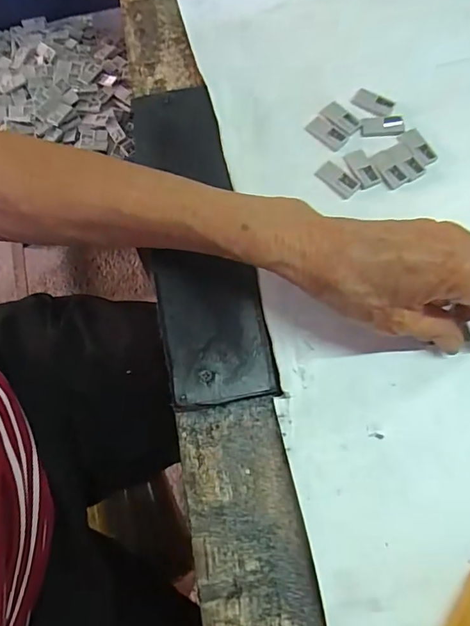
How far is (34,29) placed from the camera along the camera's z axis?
0.562 meters

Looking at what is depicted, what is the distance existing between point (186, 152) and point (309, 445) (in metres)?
0.214

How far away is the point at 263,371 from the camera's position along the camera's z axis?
0.844 ft

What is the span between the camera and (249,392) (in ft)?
0.839

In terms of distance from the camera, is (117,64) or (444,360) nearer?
(444,360)

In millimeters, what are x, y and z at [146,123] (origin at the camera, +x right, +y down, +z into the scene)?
(-64, -134, 322)

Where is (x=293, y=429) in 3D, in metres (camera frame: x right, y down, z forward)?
(0.031, 0.064, 0.255)

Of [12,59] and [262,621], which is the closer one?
[262,621]

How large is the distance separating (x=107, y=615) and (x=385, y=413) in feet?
0.813

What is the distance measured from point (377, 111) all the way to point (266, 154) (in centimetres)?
8.5

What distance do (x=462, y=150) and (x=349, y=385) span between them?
0.182m

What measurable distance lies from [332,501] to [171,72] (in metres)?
0.308

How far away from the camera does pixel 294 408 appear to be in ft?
0.856

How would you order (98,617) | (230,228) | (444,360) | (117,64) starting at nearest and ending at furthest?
(230,228), (444,360), (98,617), (117,64)

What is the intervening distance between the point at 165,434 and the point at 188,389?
0.116m

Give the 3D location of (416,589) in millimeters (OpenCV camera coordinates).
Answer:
(89, 137, 234)

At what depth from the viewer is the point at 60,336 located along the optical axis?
33.5 cm

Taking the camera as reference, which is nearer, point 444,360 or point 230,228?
point 230,228

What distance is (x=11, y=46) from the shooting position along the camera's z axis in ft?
1.794

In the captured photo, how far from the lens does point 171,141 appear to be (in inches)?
12.78

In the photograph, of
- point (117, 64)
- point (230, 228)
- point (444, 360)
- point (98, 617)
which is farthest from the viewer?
point (117, 64)

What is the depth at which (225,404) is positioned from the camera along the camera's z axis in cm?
26.2

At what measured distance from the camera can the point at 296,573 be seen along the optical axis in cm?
23.9
